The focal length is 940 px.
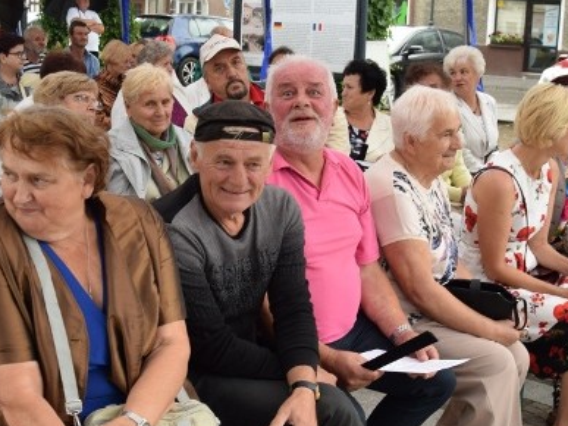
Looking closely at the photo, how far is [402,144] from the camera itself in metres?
3.54

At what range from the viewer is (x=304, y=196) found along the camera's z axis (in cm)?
323

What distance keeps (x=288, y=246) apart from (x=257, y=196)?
0.20 m

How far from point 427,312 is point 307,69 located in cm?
101

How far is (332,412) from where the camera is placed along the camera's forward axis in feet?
8.65

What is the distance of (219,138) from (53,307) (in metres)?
0.75

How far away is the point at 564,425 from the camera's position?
3873mm

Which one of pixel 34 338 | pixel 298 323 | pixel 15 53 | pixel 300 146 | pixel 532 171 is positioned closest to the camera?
pixel 34 338

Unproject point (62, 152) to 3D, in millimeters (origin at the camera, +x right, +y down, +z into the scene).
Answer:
(-517, -142, 2197)

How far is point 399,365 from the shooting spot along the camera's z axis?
119 inches

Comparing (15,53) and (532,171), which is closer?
(532,171)

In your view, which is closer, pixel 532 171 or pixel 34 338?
pixel 34 338

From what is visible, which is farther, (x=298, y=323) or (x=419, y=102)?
(x=419, y=102)

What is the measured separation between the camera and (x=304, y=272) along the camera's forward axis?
2869 mm

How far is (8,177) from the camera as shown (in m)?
2.21

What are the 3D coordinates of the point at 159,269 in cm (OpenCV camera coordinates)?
(-31, 14, 236)

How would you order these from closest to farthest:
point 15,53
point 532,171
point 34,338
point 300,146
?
point 34,338, point 300,146, point 532,171, point 15,53

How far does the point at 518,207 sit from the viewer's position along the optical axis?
391 cm

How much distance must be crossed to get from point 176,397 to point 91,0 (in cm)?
1209

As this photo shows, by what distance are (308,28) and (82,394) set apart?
12.9 m

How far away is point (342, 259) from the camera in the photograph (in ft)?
10.6

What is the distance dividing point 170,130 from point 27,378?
233 cm

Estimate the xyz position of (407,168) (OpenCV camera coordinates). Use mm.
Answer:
(464, -168, 3546)
